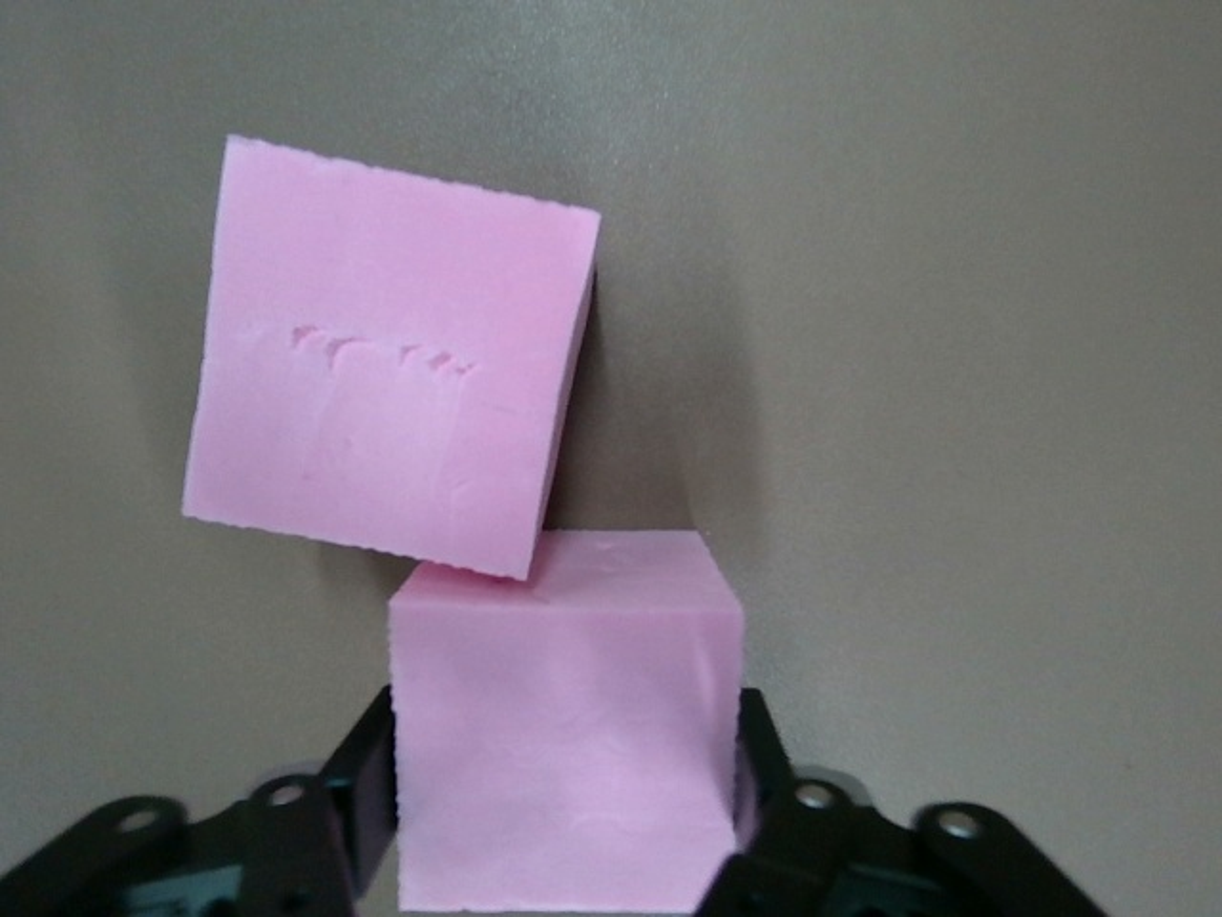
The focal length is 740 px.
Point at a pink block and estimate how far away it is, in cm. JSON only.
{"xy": [396, 316], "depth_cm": 12.1}
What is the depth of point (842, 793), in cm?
11.4
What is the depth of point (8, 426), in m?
0.180
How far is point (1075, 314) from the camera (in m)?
0.184
